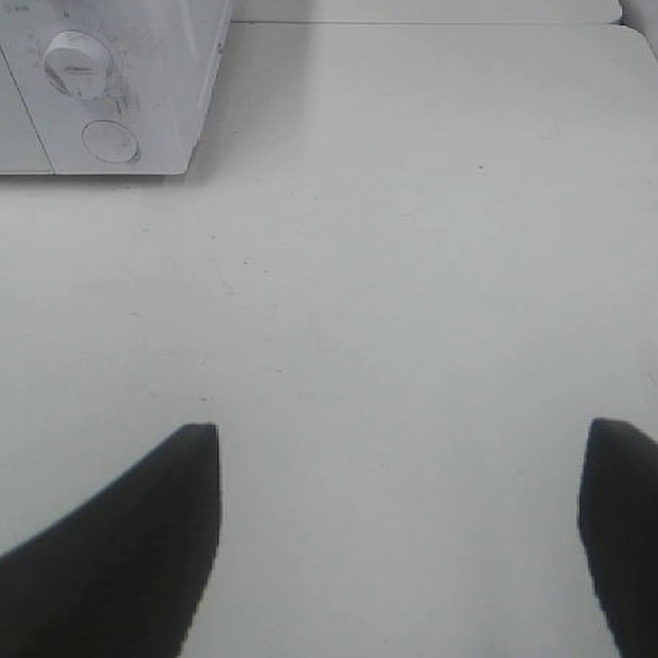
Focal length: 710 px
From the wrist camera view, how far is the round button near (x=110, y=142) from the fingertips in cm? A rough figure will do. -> about 44 centimetres
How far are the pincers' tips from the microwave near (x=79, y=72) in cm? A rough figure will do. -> about 40 centimetres
